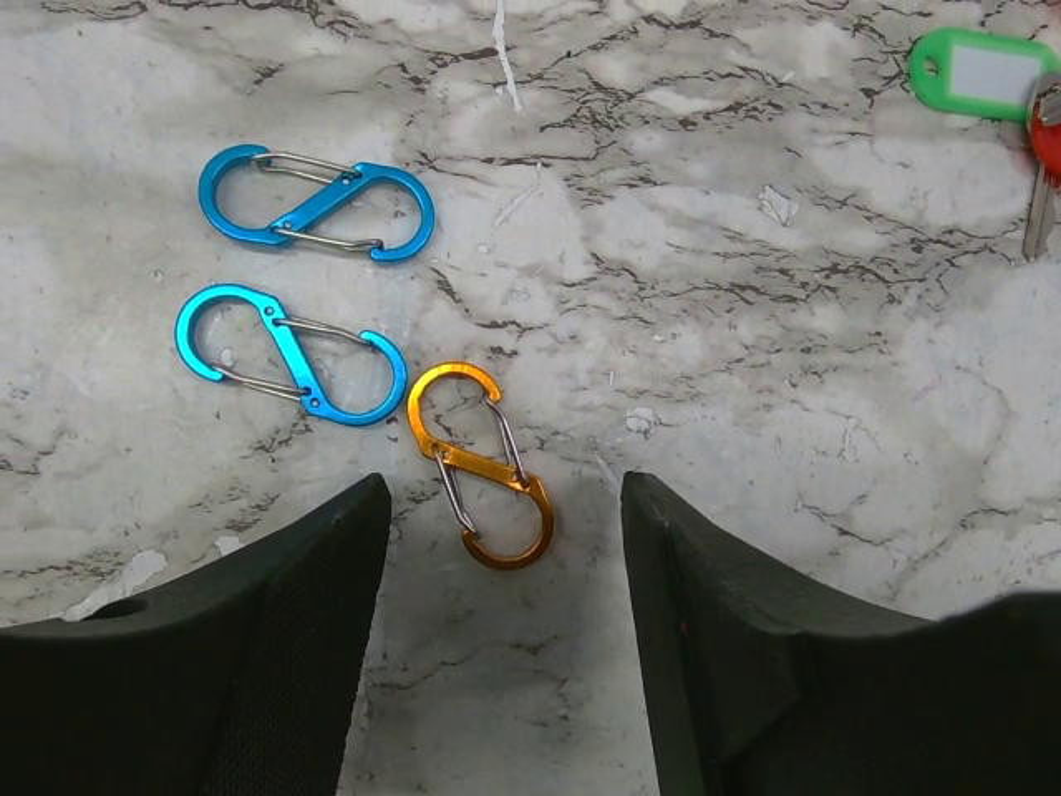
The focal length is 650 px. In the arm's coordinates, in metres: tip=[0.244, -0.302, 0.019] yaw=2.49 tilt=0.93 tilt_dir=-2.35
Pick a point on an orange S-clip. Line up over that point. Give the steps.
Orange S-clip: pixel (506, 473)
Going straight down, the gripper lands at: (503, 486)
Error right in the image ≈ 0.001 m
Error up in the image ≈ 0.003 m
Image right, in the arm's axes = (cos(yaw), sin(yaw)) = (cos(2.49), sin(2.49)) = (-0.795, 0.606)
Image up, in the arm's axes = (-sin(yaw), cos(yaw)) = (-0.606, -0.795)
Move = error right × image right + error up × image up = 0.001 × (-0.795, 0.606) + 0.003 × (-0.606, -0.795) = (-0.003, -0.002) m
Target = tip + move = (0.244, -0.302) + (-0.003, -0.002) = (0.241, -0.304) m
Distance to move = √((-0.003)² + (-0.002)²) = 0.004 m
Already lined up (within 0.02 m)? 0.004 < 0.02, so yes
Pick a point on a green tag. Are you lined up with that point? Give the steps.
Green tag: pixel (973, 73)
Going straight down, the gripper lands at: (503, 486)
Error right in the image ≈ 0.133 m
Error up in the image ≈ 0.113 m
Image right, in the arm's axes = (cos(yaw), sin(yaw)) = (cos(2.49), sin(2.49)) = (-0.795, 0.606)
Image up, in the arm's axes = (-sin(yaw), cos(yaw)) = (-0.606, -0.795)
Move = error right × image right + error up × image up = 0.133 × (-0.795, 0.606) + 0.113 × (-0.606, -0.795) = (-0.174, -0.009) m
Target = tip + move = (0.244, -0.302) + (-0.174, -0.009) = (0.070, -0.311) m
Distance to move = √((-0.174)² + (-0.009)²) = 0.174 m
Lined up (within 0.02 m)? 0.174 ≥ 0.02, so no
